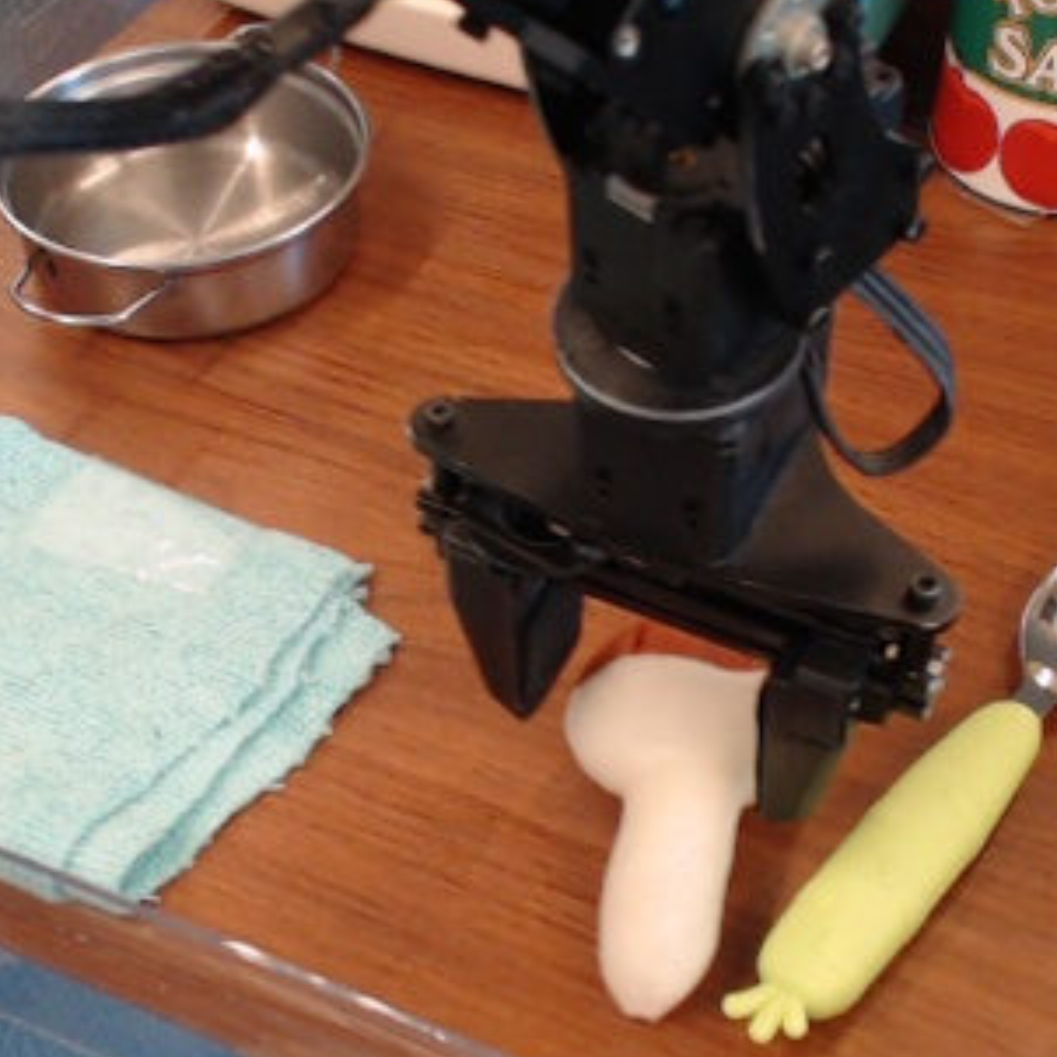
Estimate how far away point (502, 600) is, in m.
0.383
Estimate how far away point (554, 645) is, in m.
0.418
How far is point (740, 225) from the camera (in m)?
0.295
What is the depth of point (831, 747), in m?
0.369
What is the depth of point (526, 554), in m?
0.382
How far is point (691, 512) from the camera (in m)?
0.343
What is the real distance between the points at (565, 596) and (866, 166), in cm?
13.7
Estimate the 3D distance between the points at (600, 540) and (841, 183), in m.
0.087
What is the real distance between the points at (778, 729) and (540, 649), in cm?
5.8
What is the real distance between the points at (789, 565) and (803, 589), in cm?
0.6
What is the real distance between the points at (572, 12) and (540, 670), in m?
0.190
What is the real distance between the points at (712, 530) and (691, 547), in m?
0.007
